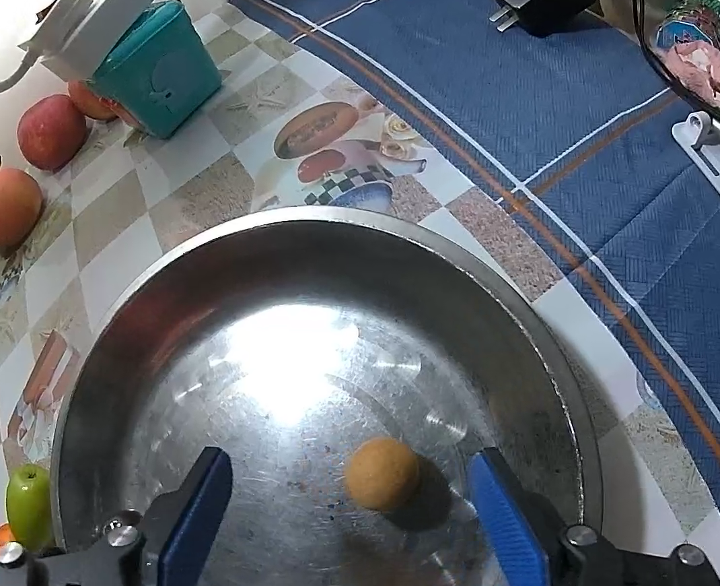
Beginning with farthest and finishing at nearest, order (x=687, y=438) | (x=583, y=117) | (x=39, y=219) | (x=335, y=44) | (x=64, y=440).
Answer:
(x=39, y=219), (x=335, y=44), (x=583, y=117), (x=64, y=440), (x=687, y=438)

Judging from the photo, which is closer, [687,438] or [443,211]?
[687,438]

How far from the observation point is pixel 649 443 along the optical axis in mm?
128

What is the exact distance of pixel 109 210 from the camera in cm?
25.7

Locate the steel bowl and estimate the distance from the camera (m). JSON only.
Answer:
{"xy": [485, 281], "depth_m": 0.138}

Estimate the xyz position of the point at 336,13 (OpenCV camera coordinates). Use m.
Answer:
(-0.017, -0.242, 0.295)

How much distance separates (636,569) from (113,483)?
219mm

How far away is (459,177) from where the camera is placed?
197mm

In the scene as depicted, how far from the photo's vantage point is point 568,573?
58 mm

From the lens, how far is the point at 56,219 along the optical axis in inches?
10.99

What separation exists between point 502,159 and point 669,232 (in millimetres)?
94

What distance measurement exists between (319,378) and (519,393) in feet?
0.27

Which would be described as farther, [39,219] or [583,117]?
[39,219]

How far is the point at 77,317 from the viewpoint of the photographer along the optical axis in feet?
0.73

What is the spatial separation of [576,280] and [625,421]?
6.3 cm

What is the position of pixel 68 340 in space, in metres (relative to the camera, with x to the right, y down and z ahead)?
(-0.190, 0.025, 0.220)

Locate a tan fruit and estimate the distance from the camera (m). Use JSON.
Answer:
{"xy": [382, 475], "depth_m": 0.131}

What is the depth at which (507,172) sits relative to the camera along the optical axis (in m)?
0.19

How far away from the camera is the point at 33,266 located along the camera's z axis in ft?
0.87
